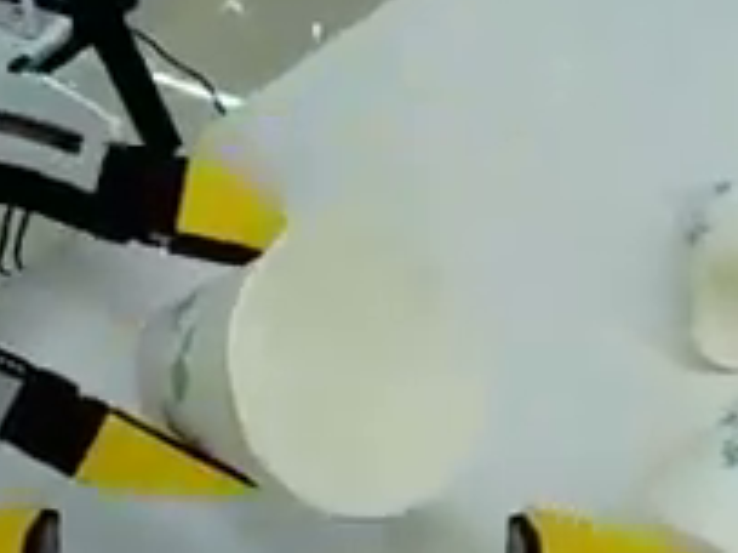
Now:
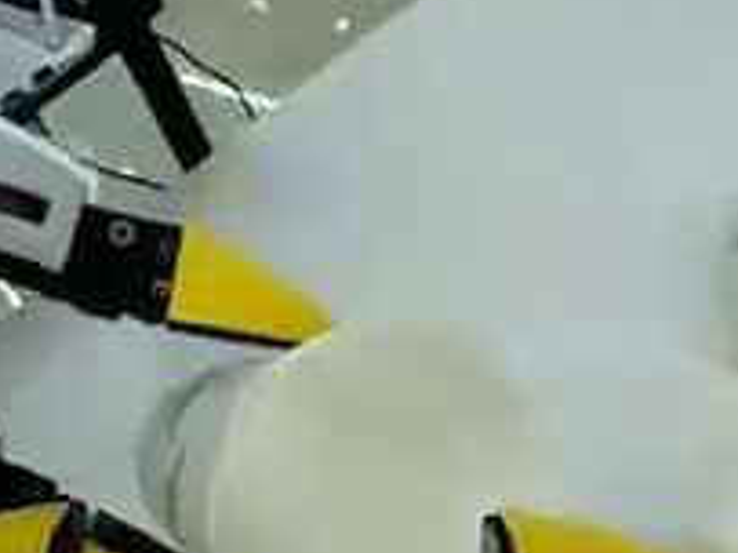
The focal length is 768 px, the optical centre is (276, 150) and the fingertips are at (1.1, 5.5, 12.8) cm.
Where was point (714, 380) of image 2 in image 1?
[667, 372]
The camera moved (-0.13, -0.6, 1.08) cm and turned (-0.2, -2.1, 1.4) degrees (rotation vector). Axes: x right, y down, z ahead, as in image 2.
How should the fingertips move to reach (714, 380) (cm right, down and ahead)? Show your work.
In image 1: (667, 372)
Lens distortion: too large to triangulate
Depth: about 29.2 cm
Right of the camera: about 19.6 cm
Down from the camera: about 10.2 cm
Offset = (right, down, depth) - fingertips = (19.6, 10.2, 29.2) - (1.1, 5.5, 12.8) = (18.5, 4.7, 16.4) cm
Between the fingers? no
